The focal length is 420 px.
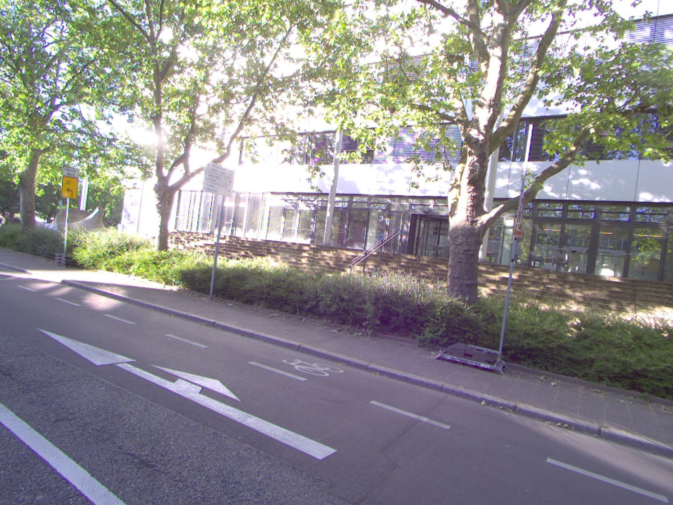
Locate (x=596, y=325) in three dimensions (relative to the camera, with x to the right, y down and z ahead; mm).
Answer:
(4934, 1329, 7861)

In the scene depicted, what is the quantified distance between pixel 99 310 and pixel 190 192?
2536 cm

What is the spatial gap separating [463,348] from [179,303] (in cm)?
697

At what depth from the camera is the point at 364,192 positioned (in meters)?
24.0

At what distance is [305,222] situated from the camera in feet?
101

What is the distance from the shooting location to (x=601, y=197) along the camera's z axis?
17.9 meters

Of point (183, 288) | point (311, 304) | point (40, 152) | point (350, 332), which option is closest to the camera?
point (350, 332)

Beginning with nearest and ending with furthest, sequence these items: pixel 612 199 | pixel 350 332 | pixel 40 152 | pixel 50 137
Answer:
pixel 350 332 < pixel 612 199 < pixel 40 152 < pixel 50 137

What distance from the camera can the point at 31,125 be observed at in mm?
18921

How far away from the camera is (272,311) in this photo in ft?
34.0

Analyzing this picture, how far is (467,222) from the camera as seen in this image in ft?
28.4

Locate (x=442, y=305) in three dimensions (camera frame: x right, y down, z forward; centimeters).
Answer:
(212, 101, 827)

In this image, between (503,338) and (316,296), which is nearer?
(503,338)

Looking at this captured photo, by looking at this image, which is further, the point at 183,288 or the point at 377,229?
the point at 377,229

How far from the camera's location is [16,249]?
18103 mm

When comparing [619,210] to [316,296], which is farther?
[619,210]

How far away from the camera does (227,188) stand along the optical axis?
11330 mm

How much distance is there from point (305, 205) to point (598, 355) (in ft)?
87.0

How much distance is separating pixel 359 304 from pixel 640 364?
203 inches

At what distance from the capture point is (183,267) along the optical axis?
498 inches

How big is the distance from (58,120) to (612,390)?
20.4 meters

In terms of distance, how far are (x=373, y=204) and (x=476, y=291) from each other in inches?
634

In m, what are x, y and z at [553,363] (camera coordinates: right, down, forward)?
(3.77, 1.85, 7.16)
